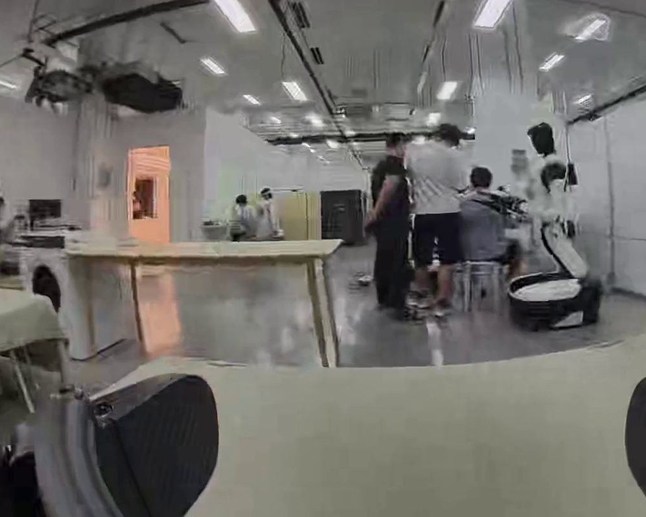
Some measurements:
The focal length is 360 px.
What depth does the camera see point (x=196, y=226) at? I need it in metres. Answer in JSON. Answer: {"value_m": 7.057}
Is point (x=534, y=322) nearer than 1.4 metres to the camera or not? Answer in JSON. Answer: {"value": false}
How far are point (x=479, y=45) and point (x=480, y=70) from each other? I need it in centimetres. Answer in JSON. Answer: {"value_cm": 48.8}
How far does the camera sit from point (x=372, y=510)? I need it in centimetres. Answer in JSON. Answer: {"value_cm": 52.4}
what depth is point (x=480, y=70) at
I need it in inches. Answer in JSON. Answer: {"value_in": 206.0}
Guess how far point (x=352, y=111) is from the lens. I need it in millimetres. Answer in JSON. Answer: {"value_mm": 8312}
